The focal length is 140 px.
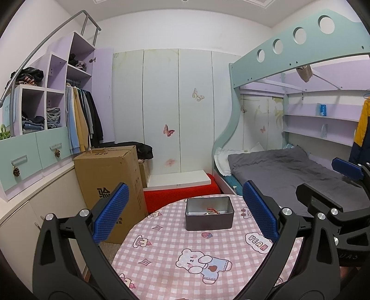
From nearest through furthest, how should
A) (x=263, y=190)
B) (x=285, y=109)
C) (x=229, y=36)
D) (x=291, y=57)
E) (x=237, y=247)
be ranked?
1. (x=237, y=247)
2. (x=291, y=57)
3. (x=263, y=190)
4. (x=229, y=36)
5. (x=285, y=109)

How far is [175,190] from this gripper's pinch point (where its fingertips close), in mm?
1227

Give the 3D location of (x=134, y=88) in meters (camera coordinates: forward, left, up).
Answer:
(1.396, 0.551, 0.567)

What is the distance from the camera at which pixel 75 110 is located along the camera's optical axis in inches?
35.05

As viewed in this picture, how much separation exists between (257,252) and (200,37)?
1.93m

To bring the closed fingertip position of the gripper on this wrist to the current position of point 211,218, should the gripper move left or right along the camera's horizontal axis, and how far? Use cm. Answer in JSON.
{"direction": "right", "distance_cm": 7.4}

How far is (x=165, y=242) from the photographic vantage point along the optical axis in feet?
1.06

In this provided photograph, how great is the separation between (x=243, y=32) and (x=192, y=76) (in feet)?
3.62

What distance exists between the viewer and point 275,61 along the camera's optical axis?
0.74 meters

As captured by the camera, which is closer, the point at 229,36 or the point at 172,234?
the point at 172,234

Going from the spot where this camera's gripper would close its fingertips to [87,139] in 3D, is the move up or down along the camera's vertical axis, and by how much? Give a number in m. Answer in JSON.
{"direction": "up", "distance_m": 0.056}

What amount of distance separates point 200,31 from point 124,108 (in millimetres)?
1313

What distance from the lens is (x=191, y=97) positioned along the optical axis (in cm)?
150.0

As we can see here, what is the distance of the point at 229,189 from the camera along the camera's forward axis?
1.18 meters

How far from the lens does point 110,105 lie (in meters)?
1.33

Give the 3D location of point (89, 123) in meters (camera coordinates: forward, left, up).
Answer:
(1.098, 0.886, 0.166)

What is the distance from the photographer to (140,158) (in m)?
1.27

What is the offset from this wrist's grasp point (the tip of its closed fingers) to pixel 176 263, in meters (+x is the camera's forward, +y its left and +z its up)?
(0.120, 0.023, -0.258)

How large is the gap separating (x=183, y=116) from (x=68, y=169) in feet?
3.99

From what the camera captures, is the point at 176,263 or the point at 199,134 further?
the point at 199,134

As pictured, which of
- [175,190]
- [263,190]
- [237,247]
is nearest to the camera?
[237,247]

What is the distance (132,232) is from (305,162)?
1656mm

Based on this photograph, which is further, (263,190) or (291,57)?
(263,190)

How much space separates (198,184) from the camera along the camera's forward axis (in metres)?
1.35

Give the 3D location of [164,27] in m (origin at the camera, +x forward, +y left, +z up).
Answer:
(1.313, 0.258, 1.386)

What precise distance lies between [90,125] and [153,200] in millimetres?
913

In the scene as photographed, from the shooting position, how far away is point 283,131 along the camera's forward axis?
1.71m
